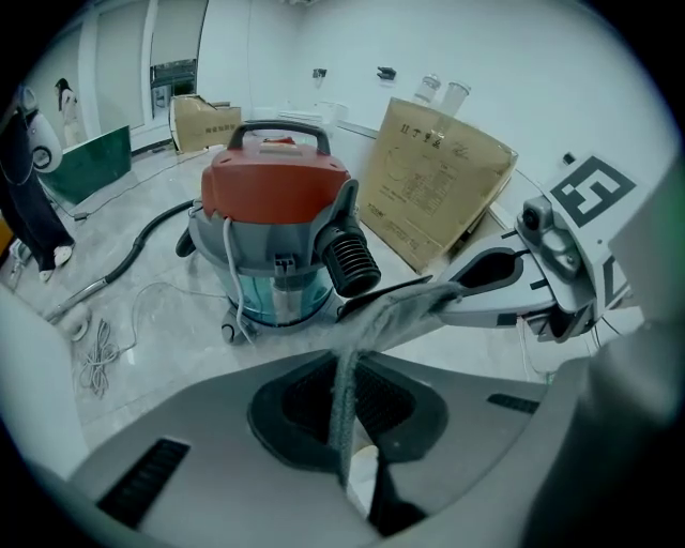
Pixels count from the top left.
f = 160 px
Is the spot at (390,194) more remote from the camera than the spot at (294,335)?

yes

Say the depth of the spot at (276,211).

Roughly 15.9 cm.

What's the depth to the spot at (199,262)?

The camera is 50.0 cm from the spot at (199,262).

